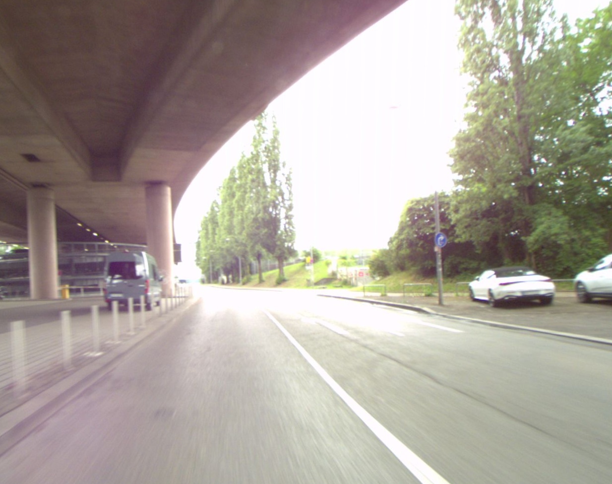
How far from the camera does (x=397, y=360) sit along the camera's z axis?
29.8 feet

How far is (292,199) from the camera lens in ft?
206

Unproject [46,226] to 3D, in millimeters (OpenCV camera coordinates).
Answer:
(-19747, -1357, 31039)

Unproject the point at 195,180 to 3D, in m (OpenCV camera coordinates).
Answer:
(-11.55, -6.24, 44.96)

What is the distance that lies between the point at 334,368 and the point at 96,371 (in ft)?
13.7

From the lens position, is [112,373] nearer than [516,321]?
Yes

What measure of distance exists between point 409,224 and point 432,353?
23507 millimetres

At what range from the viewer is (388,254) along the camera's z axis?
122ft

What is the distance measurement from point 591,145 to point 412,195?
10.2 meters

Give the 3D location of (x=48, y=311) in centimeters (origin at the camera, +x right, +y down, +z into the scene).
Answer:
(-1161, 308, 1808)

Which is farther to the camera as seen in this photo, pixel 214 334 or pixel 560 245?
pixel 560 245

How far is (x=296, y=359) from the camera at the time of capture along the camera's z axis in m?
9.07

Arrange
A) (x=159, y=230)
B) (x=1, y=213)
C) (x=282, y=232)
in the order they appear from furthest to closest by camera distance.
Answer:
1. (x=282, y=232)
2. (x=1, y=213)
3. (x=159, y=230)

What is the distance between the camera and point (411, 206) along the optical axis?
32.0m

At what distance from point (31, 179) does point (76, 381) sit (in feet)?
99.2

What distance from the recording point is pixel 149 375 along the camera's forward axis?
287 inches

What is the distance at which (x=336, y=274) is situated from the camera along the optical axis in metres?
55.1

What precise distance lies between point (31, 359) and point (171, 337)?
4316mm

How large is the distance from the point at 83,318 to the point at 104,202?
91.1 ft

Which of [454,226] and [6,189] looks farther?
[6,189]

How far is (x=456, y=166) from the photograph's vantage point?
94.3 feet

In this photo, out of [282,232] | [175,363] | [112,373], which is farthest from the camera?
[282,232]

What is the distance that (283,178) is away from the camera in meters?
63.7
